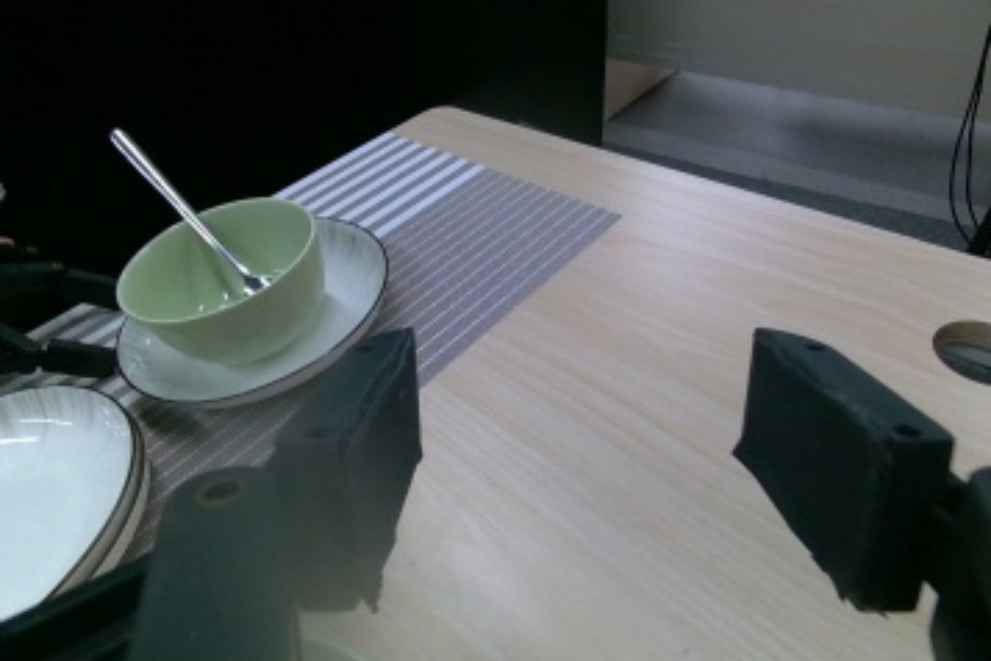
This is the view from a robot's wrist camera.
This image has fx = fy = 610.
How broad is the green bowl seen at <181, 287>? Use a full sentence. -> The green bowl seen at <181, 287> has a width of 11.3 centimeters.
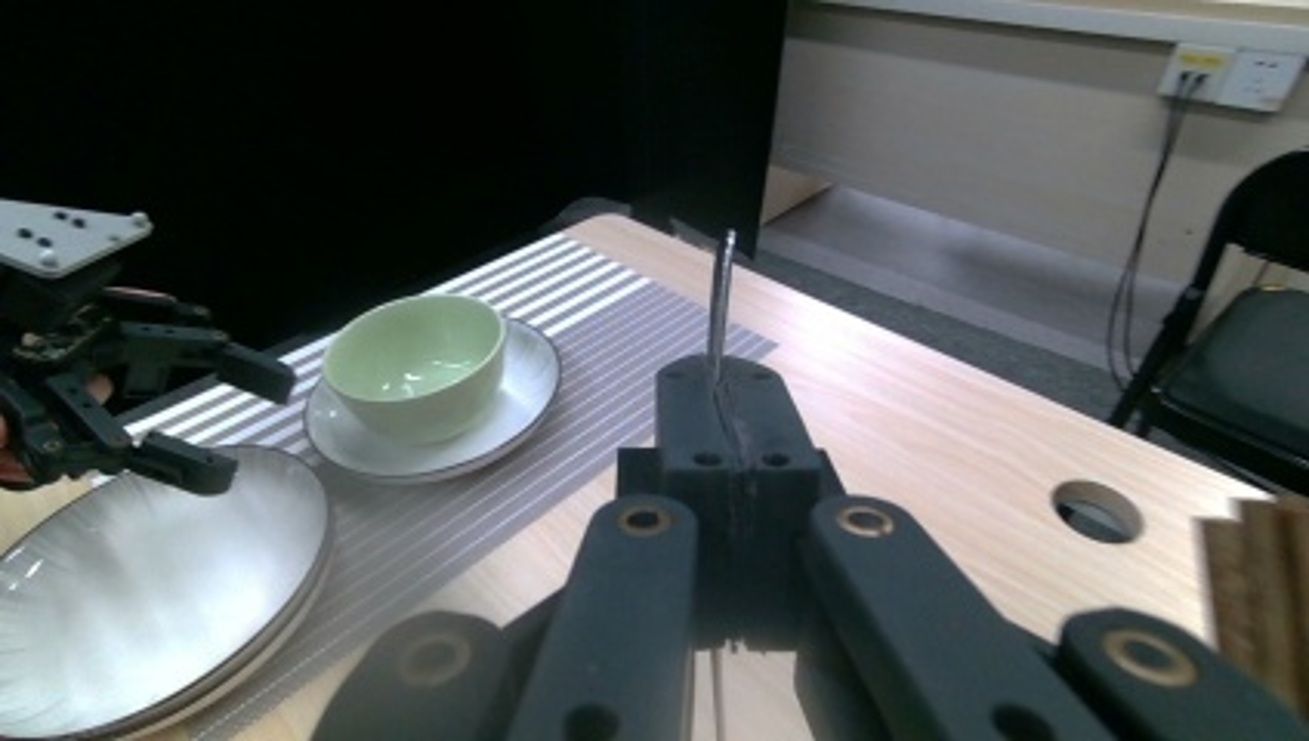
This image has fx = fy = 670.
How broad is the bowl seen at <415, 353>? Use a full sentence. -> The bowl seen at <415, 353> has a width of 11.8 centimeters.
